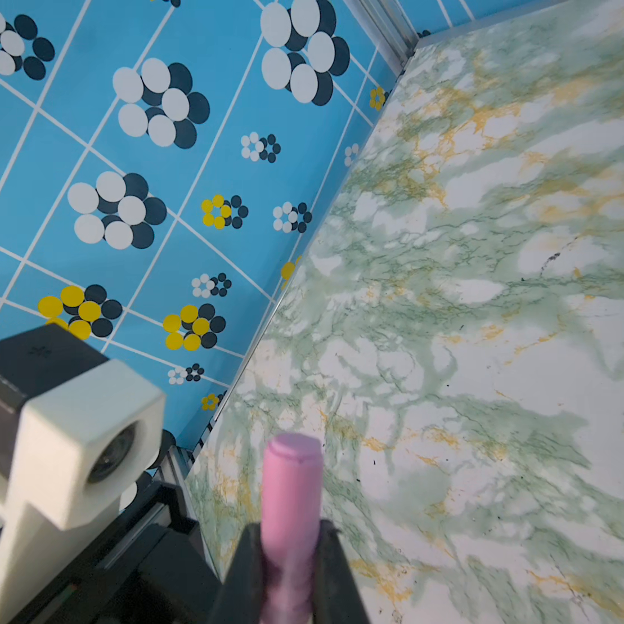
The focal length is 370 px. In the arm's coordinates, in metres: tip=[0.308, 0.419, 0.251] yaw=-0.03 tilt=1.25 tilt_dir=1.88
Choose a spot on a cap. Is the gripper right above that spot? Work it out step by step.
Cap: at (292, 468)
Spot straight below the gripper: (557, 588)
Error right in the picture: about 0.024 m, after correcting for the viewing angle (in raw pixels, the point is left of the landing spot)
Error up in the picture: about 0.008 m
Picture right, in the arm's axes = (cos(yaw), sin(yaw)) = (cos(-0.03), sin(-0.03)) = (1.000, -0.030)
Picture up, in the arm's axes = (-sin(yaw), cos(yaw)) = (0.030, 1.000)
Move = error right * picture right + error up * picture up = 0.024 * (1.000, -0.030) + 0.008 * (0.030, 1.000) = (0.024, 0.007) m
Goal = tip + move = (0.308, 0.419) + (0.024, 0.007) = (0.332, 0.426) m
Length of the move = sqrt(0.024^2 + 0.007^2) = 0.025 m
Lined up (within 0.02 m)? 0.025 >= 0.02, so no
